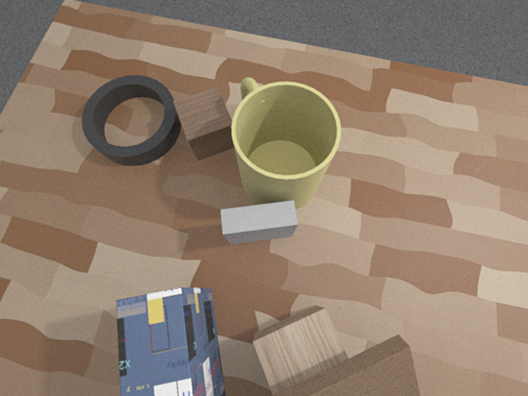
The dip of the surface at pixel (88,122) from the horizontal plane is 0°.
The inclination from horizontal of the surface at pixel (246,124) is 90°.
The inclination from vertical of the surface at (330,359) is 90°.
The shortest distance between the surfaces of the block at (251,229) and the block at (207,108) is 7.9 centimetres.
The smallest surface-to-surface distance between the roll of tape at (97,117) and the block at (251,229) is 10.8 centimetres.
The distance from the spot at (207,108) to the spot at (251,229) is 13.1 centimetres.
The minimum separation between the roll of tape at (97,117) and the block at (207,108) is 0.4 centimetres.
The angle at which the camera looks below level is 73°.
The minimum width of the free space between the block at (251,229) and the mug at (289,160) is 0.5 centimetres.
